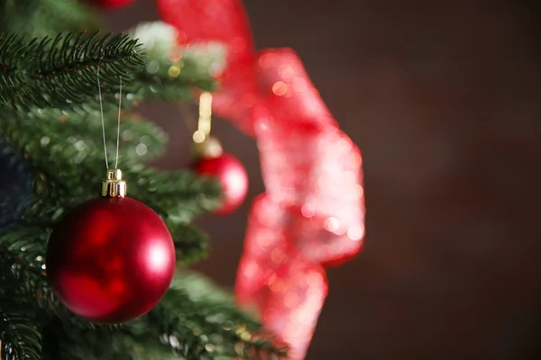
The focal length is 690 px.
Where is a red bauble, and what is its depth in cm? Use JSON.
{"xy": [111, 259], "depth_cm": 30.8}
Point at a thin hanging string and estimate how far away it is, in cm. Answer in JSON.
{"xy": [102, 117], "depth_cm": 32.4}
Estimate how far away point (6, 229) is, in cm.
37.4
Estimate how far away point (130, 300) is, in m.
0.312
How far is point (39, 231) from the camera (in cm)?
37.9
